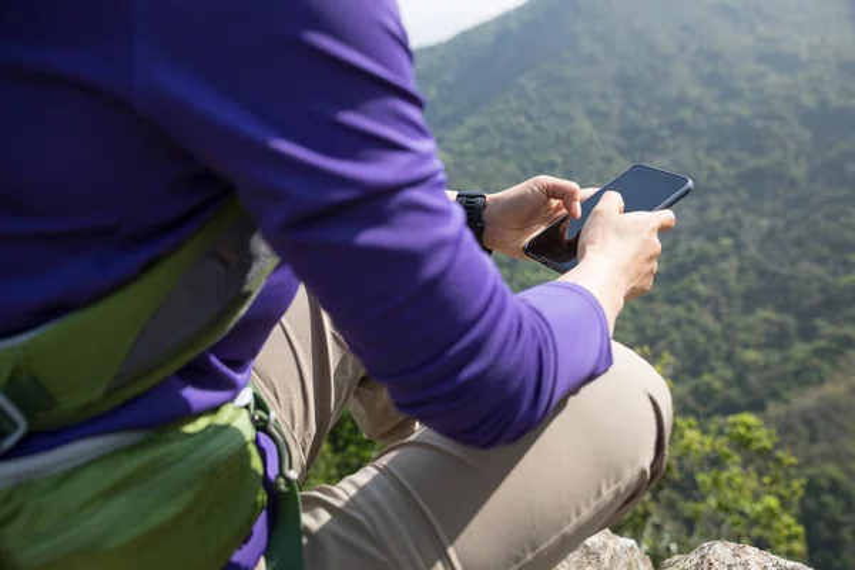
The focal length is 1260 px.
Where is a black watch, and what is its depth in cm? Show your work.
Pixel: (475, 214)
Opposite edges: (469, 193), (488, 252)
Size in the image = √((488 - 469)² + (252 - 193)²) = 62 px
Real size ≈ 5.4 cm
Depth = focal length · real size / size in the image = 1260 · 5.4 / 62 = 109.7 cm
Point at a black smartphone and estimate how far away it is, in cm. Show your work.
Pixel: (634, 197)
Opposite edges: (530, 257), (679, 174)
Size in the image = √((679 - 530)² + (257 - 174)²) = 171 px
Real size ≈ 13.8 cm
Depth = focal length · real size / size in the image = 1260 · 13.8 / 171 = 101.7 cm
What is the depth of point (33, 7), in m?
0.65
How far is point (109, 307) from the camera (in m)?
0.70
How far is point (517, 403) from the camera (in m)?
0.76
